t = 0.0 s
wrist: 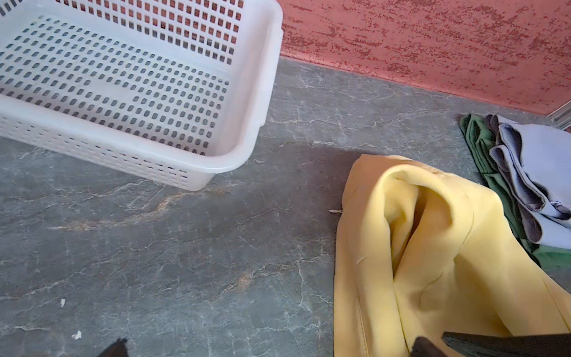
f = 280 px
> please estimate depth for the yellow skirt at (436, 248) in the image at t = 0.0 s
About 24.2 centimeters.
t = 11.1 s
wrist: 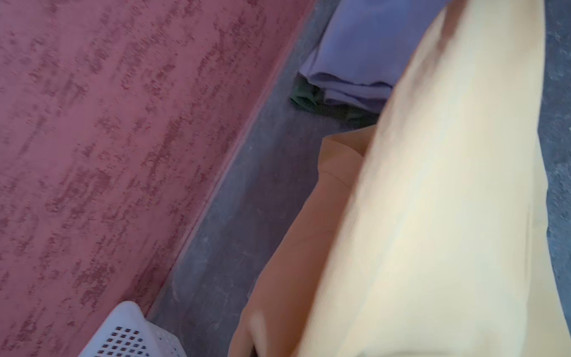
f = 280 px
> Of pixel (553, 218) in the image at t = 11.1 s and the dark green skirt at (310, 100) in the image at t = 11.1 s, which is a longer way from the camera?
The dark green skirt at (310, 100) in the image at t = 11.1 s.
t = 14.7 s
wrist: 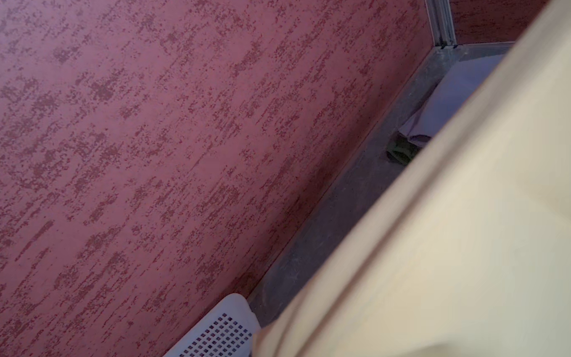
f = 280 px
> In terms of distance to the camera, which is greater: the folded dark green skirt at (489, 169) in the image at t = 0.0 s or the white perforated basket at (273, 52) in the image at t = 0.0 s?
The folded dark green skirt.
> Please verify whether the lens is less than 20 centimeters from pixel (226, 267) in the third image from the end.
No.
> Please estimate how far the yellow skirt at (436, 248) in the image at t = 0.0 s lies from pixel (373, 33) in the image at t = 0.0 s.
About 38.9 centimeters.
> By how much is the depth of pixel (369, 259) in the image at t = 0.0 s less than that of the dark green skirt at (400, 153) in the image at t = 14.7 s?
33.5 centimeters.
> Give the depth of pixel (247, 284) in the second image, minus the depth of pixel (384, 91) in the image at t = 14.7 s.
-27.5 centimeters.
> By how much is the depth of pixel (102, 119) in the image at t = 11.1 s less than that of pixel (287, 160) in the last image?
20.4 centimeters.
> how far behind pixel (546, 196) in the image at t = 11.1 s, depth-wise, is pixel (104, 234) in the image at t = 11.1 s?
About 10.3 centimeters.
